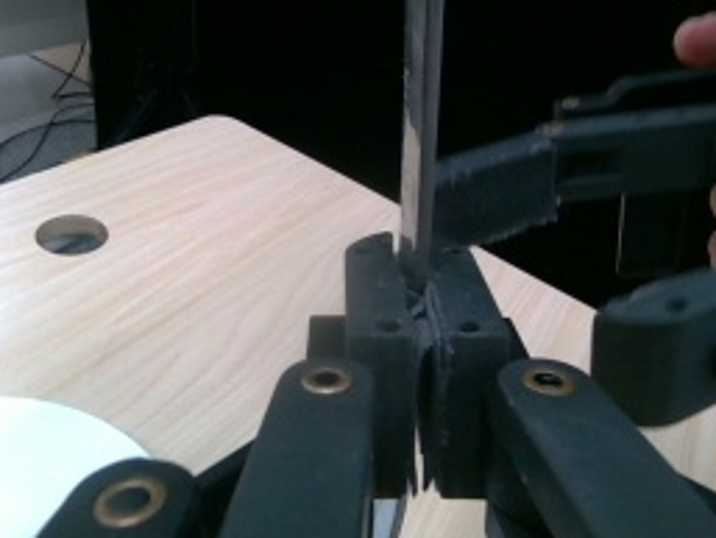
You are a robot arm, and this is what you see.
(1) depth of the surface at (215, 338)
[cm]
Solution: 39.5 centimetres.
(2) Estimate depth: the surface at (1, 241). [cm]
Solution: 41.6 centimetres.
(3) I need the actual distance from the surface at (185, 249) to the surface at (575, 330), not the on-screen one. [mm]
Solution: 318 millimetres.
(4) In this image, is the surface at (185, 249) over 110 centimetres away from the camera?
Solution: No.
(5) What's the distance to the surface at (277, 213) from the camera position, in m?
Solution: 0.523 metres.
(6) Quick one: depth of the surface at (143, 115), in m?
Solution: 1.427 metres.
